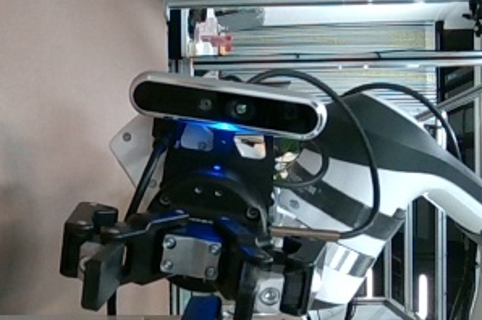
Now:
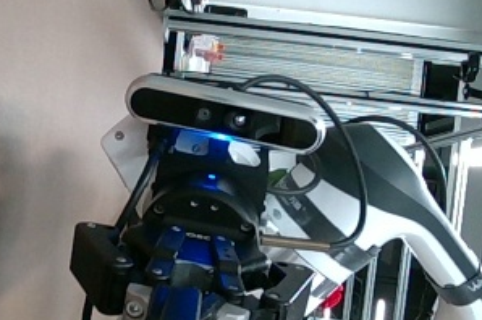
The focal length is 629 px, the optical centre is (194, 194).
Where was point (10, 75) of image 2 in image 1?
[5, 18]
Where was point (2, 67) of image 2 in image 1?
out of view
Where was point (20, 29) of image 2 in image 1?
out of view
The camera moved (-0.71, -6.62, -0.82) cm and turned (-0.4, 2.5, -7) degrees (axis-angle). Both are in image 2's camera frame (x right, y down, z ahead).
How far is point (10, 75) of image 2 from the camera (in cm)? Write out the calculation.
In image 1: (5, 18)
Lens distortion: small
With the camera's turn undone = (5, 18) rotated by (0.4, -2.5, 7) degrees = (-2, -13)
Parallax in y = -13 - 75 = -88 px
Pixels from centre = -13 - 194 = -207 px
Depth = (focal length · move down - pixels from centre · move ahead) / parallax = (629 · (-6.62) - (-207) · (-0.82)) / (-88) = (-4163.98 - 169.74) / (-88) = -4333.72 / (-88) = 49.2 cm
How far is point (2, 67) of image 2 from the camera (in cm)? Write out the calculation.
In image 1: out of view, so can't triangulate
Depth by eye ≈ 46.7 cm
